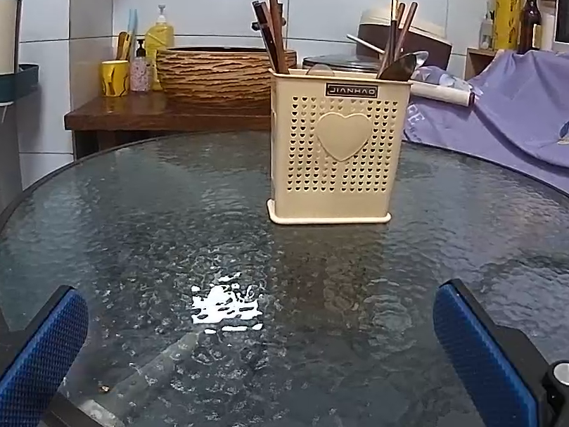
Edge to edge, the beige utensil holder spans 13 centimeters.
